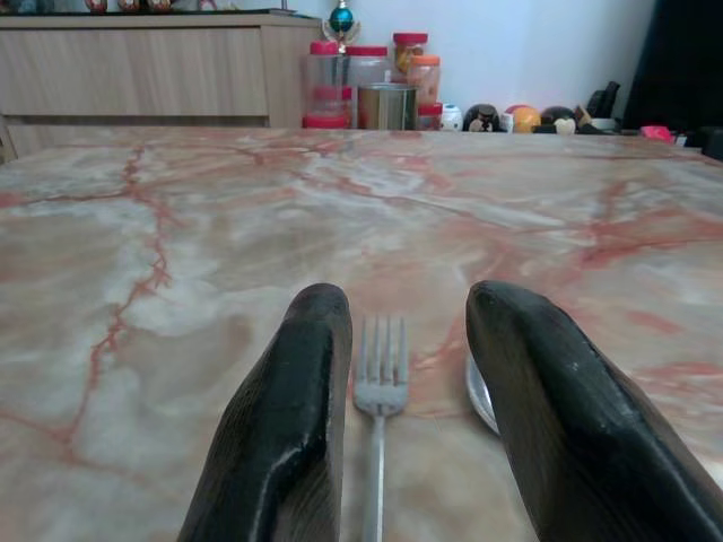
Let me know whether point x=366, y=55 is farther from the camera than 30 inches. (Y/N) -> Y.
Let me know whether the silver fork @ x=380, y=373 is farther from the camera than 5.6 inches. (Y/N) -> Y.
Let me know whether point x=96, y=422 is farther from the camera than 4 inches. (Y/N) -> Y.
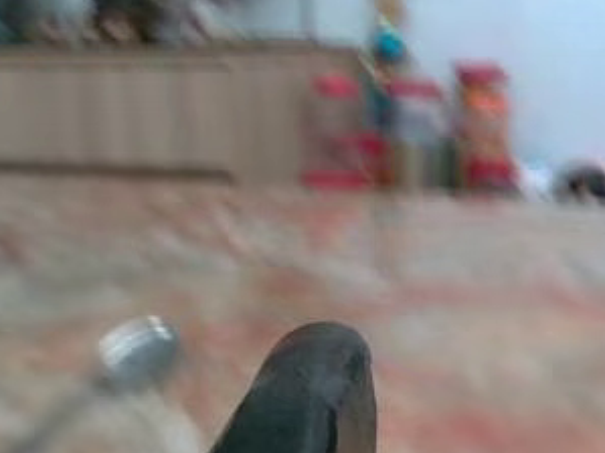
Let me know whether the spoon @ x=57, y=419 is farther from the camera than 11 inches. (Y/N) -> Y.
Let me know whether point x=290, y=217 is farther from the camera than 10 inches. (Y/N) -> Y.
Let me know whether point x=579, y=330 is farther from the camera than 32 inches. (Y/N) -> N.
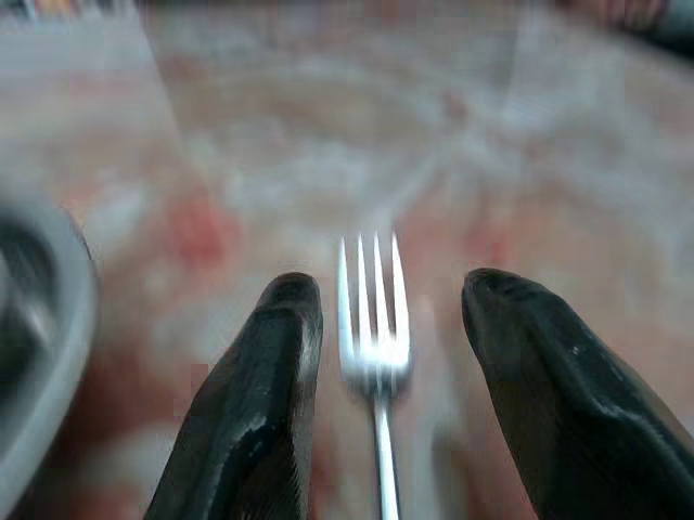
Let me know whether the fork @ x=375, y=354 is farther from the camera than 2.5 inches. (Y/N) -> Y.
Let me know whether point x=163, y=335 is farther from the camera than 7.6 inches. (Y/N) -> N.
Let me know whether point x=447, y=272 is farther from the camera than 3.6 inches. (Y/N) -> Y.
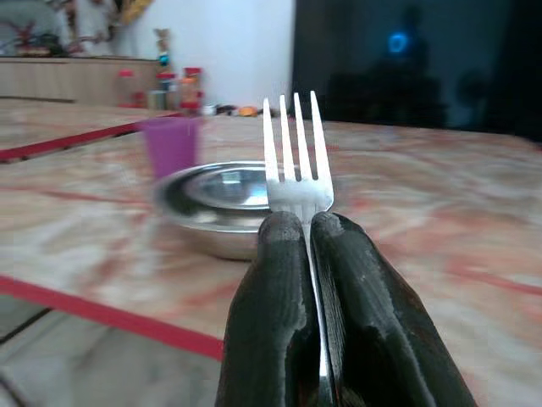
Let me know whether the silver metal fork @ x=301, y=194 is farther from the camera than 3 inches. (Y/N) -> Y.
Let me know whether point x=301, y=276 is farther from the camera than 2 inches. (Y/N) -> Y.
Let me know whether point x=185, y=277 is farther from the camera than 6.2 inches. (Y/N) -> Y.
